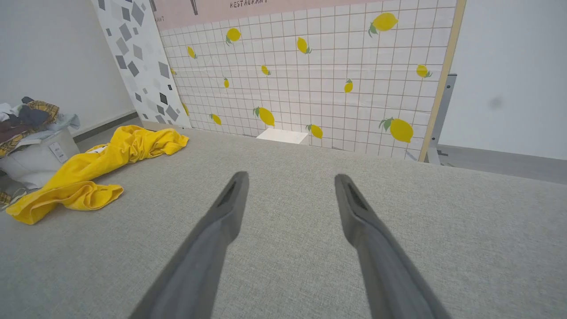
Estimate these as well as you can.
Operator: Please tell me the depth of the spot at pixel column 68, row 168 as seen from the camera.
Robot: It's 36.9 centimetres away.
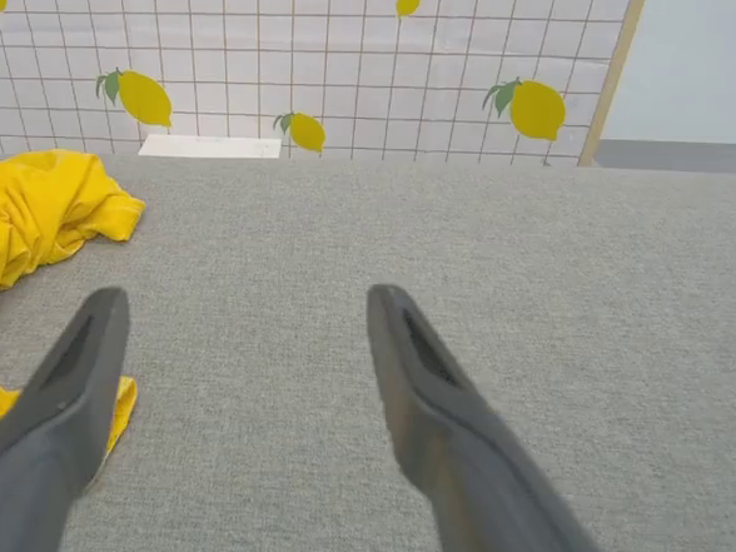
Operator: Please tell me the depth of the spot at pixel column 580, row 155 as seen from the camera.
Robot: It's 101.1 centimetres away.
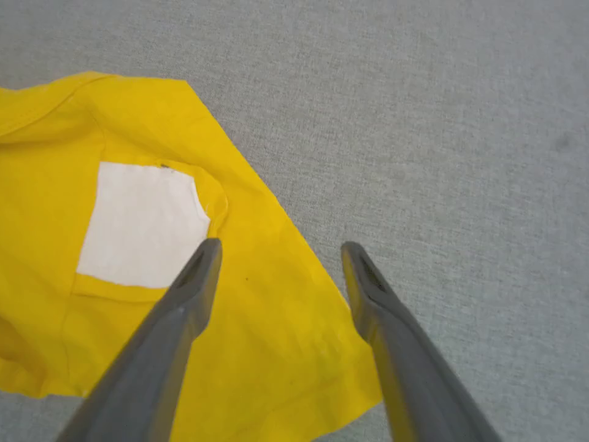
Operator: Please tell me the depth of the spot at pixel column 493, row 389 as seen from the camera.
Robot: It's 14.3 centimetres away.
